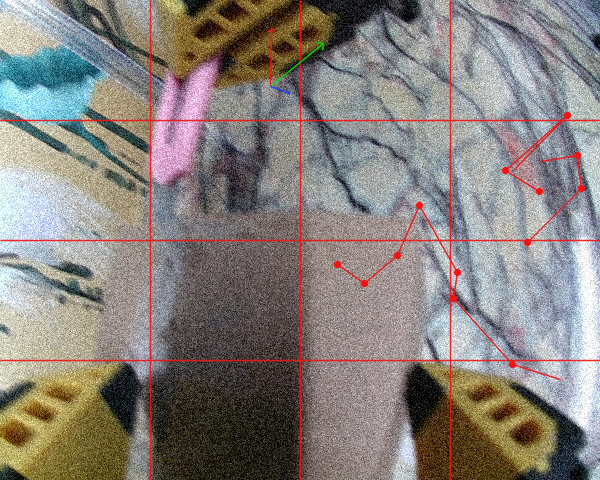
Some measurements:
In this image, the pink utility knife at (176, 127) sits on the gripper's left.
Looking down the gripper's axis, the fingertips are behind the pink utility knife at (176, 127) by 6.2 cm.
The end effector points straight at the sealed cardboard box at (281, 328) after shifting 0.8 cm right and 1.9 cm up.
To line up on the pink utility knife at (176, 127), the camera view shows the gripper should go up.
